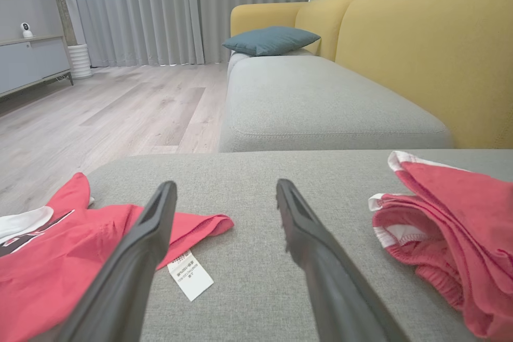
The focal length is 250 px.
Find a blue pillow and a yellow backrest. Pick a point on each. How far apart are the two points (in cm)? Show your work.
Blue pillow: at (272, 41), depth ≈ 154.8 cm
Yellow backrest: at (449, 39), depth ≈ 64.0 cm
Gap in the image plane ≈ 52.9 cm
Depth gap = 154.8 - 64.0 = 90.8 cm
Distance = sqrt(gap in the image plane^2 + depth gap^2) = sqrt(52.9^2 + 90.8^2) = 105.1 cm
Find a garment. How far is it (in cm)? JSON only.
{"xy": [463, 229], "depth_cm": 17.0}
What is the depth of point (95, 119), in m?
1.718
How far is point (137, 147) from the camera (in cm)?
132.2
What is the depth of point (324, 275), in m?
0.067
